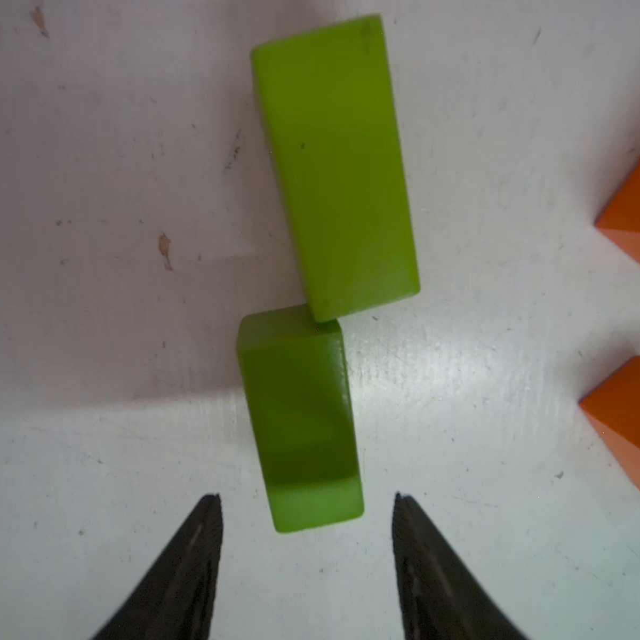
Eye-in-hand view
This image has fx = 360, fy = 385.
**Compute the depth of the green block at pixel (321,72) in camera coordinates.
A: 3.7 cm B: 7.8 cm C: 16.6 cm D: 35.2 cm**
B

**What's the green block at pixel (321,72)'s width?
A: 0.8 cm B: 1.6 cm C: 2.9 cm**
C

